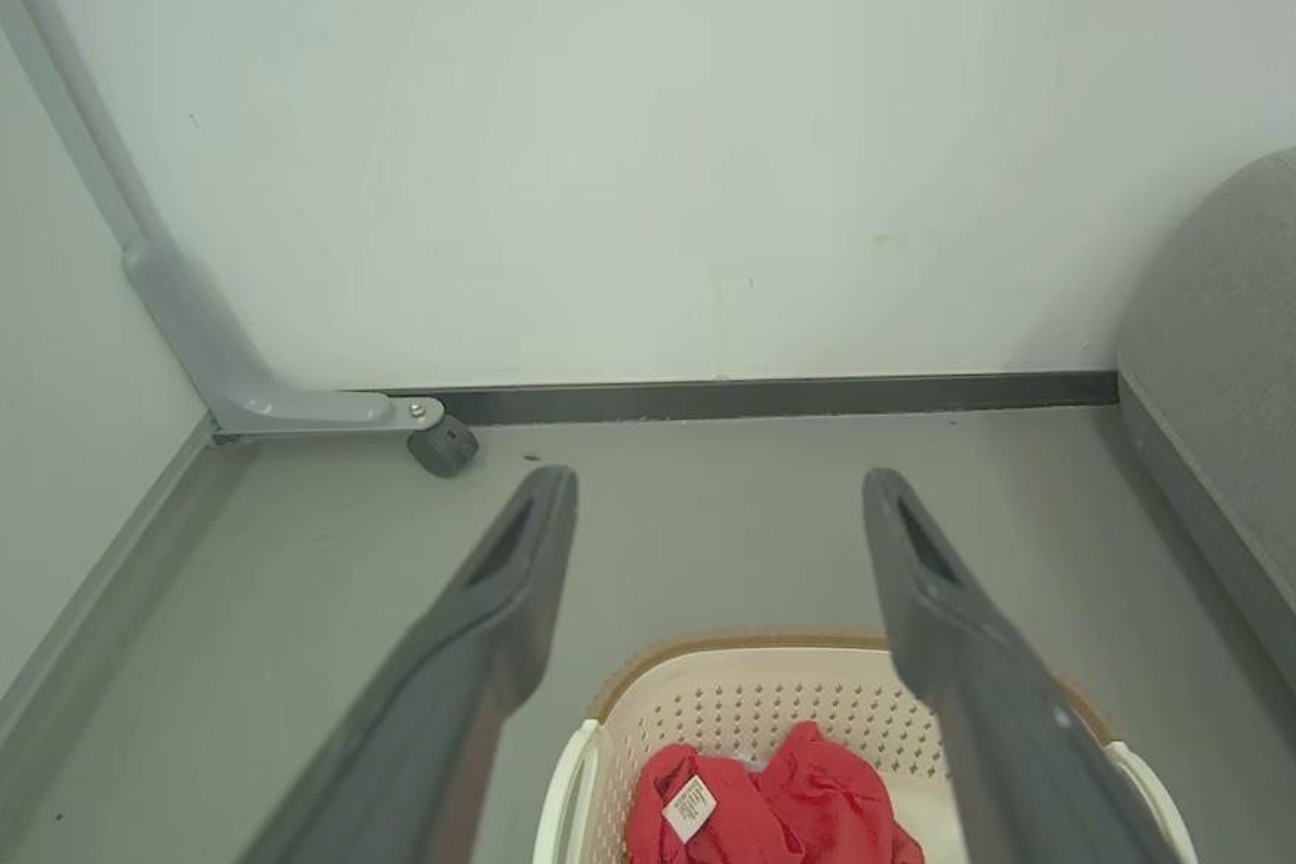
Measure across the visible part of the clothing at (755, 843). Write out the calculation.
Physical span ~ 18.2 cm
Edges: (628, 843), (916, 843)
Span in the image = 916 - 628 = 288 px
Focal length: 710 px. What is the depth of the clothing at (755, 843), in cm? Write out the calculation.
Depth = focal length * physical span / span in the image = 710 * 18.2 / 288 = 44.9 cm
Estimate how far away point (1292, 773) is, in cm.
51.5
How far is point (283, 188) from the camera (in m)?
0.569
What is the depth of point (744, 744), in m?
0.487
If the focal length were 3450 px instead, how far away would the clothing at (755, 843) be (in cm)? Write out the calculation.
Depth = focal length * physical span / span in the image = 3450 * 18.2 / 288 = 218.0 cm
